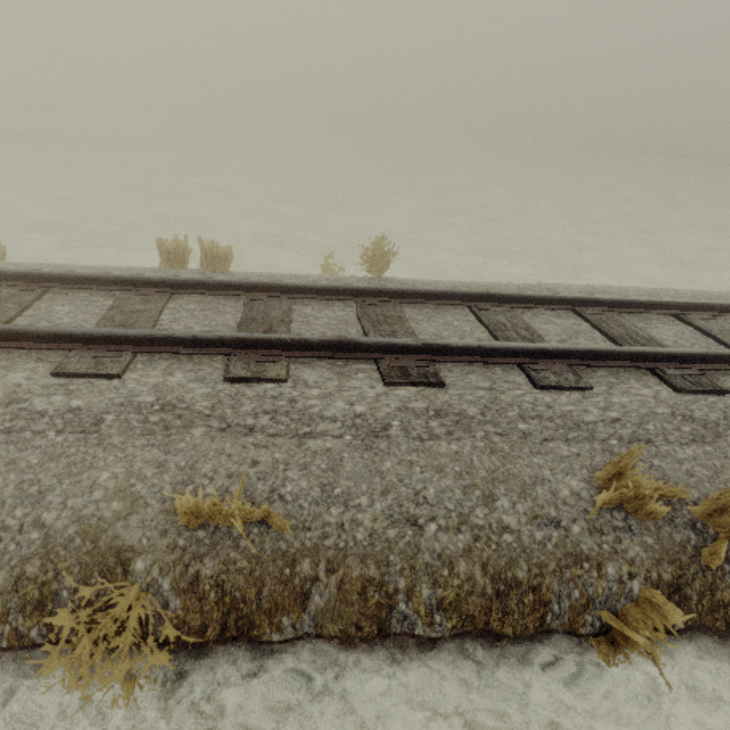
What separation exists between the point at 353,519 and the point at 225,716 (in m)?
1.33

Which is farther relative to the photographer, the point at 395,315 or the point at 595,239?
the point at 595,239

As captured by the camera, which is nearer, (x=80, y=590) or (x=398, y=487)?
(x=80, y=590)

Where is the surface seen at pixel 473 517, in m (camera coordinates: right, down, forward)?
(0.72, 1.02, 3.61)

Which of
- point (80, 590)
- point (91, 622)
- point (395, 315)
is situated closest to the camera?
point (80, 590)

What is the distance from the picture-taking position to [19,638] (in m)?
2.98

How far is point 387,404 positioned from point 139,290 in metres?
3.42

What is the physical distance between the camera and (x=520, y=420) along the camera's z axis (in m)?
4.46

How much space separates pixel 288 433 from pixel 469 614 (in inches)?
69.1

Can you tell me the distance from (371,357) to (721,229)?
22.0 m

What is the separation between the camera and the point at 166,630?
2.86 metres

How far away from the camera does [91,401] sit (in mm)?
3968

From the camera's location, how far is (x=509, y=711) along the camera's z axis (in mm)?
3436

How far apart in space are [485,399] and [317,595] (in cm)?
220

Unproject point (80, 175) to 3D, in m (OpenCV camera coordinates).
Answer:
(-10.81, -7.19, 18.18)

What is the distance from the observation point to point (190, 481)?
351cm

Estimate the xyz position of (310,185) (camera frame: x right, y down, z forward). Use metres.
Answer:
(-2.38, -7.87, 21.44)

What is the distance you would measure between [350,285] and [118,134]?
108ft

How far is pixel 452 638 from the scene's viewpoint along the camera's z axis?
3395 millimetres

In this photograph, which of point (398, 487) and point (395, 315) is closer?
point (398, 487)

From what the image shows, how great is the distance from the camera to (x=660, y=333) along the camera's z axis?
6.42 m

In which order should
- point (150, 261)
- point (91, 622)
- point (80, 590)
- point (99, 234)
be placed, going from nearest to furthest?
point (80, 590) → point (91, 622) → point (150, 261) → point (99, 234)

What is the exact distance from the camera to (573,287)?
836cm
